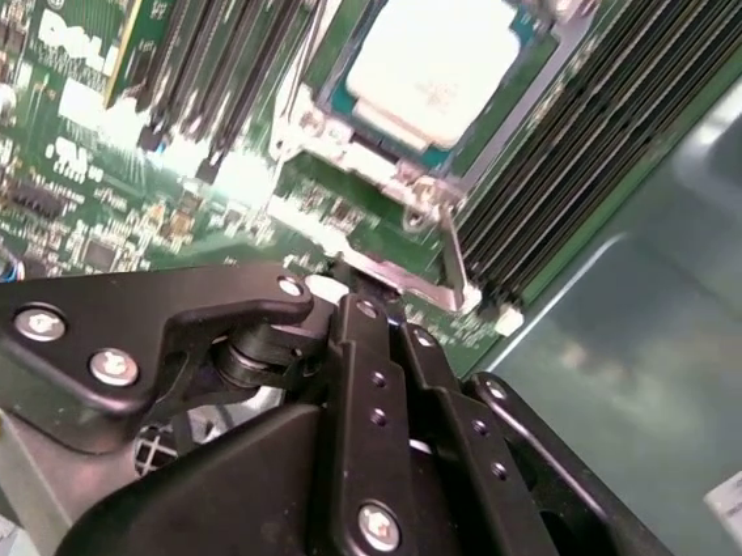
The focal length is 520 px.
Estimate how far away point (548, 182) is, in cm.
18.6
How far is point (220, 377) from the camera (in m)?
0.11
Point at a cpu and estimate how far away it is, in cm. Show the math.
Pixel: (435, 67)
Edges: (373, 26), (492, 92)
Size in pixels = √((492 - 373)² + (92 - 26)²) = 136 px
Real size ≈ 4.3 cm
Distance = focal length · real size / size in pixels = 520 · 4.3 / 136 = 16.4 cm
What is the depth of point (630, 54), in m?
0.17
